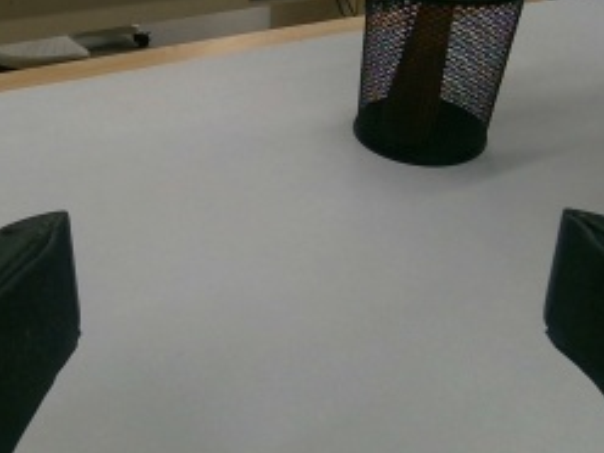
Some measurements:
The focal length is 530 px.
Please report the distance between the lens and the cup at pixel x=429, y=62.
279 millimeters

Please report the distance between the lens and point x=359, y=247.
254 millimeters

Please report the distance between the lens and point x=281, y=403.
186 millimeters

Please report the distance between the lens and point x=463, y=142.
310 millimeters

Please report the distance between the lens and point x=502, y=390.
197 millimeters

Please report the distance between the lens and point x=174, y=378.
190 millimeters

